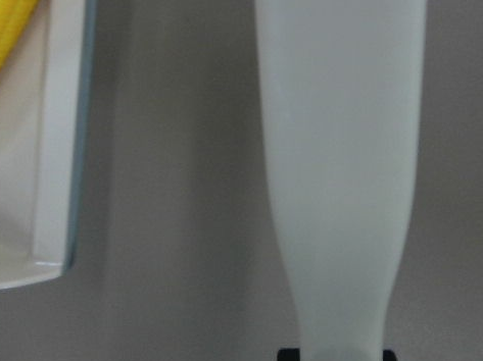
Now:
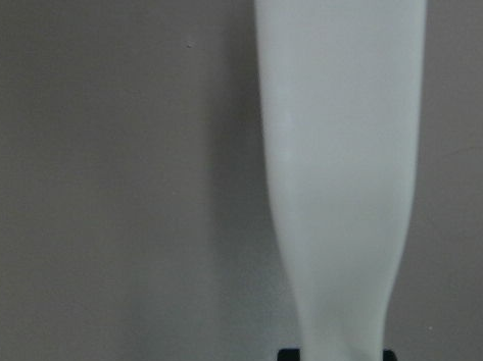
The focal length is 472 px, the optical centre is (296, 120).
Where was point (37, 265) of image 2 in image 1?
[463, 223]
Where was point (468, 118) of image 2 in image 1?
out of view
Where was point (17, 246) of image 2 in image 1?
[451, 202]
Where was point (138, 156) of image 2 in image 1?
out of view
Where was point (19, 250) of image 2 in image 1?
[452, 206]
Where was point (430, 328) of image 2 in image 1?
out of view
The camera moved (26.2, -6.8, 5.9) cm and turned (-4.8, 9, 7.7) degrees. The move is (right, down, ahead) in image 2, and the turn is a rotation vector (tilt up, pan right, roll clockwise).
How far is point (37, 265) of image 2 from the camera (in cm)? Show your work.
In image 1: (463, 223)
Lens distortion: small
Corrected for the turn = (463, 223) rotated by (4.8, -9, -7.7) degrees = (391, 162)
Parallax in x = 391 − 37 = 354 px
Pixels from centre = 391 − 296 = 95 px
Depth = (focal length × move right − pixels from centre × move ahead) / parallax = (472 × 26.2 − 95 × 5.9) / 354 = (12366.4 − 560.5) / 354 = 11805.9 / 354 = 33.4 cm
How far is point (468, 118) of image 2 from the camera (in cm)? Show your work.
In image 1: out of view, so can't triangulate
Estimated depth ≈ 32.2 cm
